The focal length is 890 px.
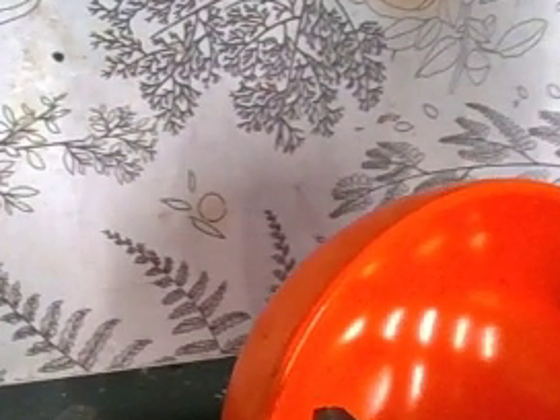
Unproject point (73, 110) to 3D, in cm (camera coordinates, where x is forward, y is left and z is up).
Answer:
(20.2, 4.7, 2.2)

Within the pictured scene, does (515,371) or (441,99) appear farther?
(441,99)

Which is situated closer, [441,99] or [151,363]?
[151,363]

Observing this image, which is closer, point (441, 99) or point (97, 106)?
point (97, 106)

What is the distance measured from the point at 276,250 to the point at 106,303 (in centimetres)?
4.8

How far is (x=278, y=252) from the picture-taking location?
231 millimetres

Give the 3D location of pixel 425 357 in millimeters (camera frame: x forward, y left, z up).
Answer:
(210, -34, -35)

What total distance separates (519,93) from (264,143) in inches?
3.43

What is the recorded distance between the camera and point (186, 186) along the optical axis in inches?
8.54

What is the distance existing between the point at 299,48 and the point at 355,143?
29 mm

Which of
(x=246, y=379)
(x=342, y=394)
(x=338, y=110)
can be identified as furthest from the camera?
(x=338, y=110)

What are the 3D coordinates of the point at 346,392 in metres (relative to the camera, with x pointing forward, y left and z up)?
(0.200, -0.015, -0.042)

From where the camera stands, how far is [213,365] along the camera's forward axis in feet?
0.737

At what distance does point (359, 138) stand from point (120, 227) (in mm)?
71

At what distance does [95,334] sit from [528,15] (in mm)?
157

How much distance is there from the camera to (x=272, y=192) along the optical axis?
0.751ft

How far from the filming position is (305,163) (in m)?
0.234

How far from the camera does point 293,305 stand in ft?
0.531

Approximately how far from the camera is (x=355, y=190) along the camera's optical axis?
24.2cm

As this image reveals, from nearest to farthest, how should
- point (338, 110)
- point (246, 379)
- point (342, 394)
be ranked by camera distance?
1. point (246, 379)
2. point (342, 394)
3. point (338, 110)

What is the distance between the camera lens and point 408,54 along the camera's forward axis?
24.8 cm

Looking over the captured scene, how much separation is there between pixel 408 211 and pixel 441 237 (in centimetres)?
2.8

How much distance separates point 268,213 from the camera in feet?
0.751
